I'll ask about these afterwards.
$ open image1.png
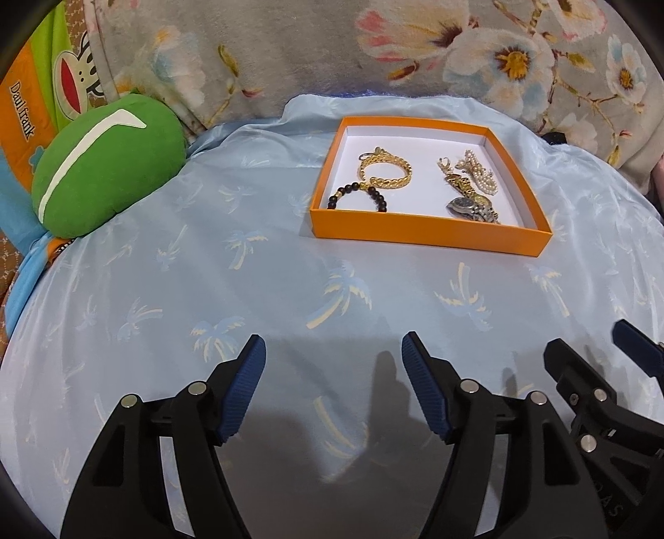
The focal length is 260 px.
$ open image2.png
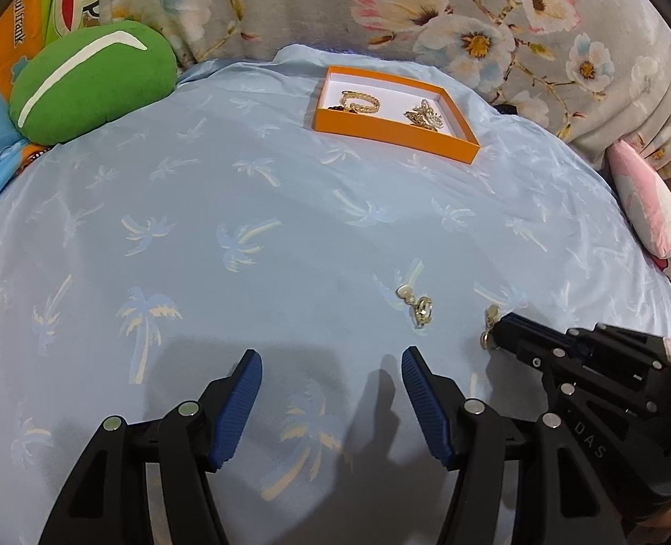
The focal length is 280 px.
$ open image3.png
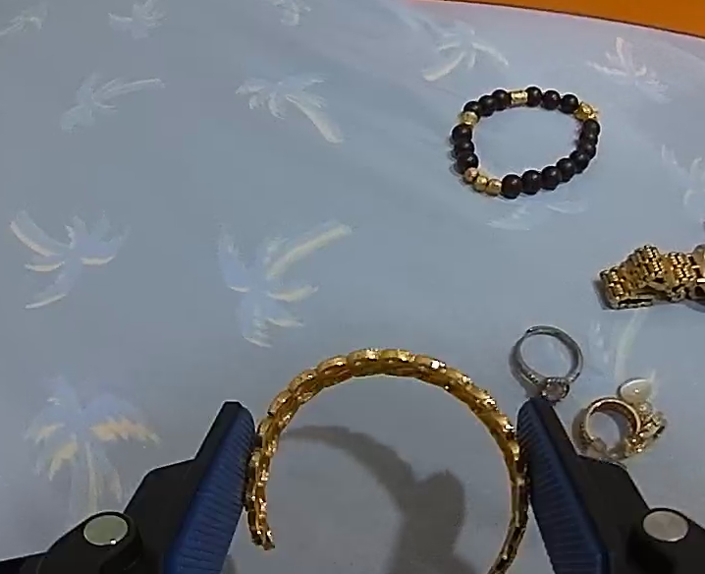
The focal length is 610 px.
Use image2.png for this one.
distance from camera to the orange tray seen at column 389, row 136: 30.1 cm
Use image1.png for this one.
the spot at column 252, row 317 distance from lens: 15.9 cm
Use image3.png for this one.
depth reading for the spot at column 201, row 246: 19.5 cm
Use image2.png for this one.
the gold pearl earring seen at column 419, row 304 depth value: 15.9 cm
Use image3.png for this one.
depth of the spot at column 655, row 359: 16.5 cm
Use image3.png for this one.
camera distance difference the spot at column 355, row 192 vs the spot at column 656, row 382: 4.8 cm
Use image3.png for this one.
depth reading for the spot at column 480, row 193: 20.9 cm
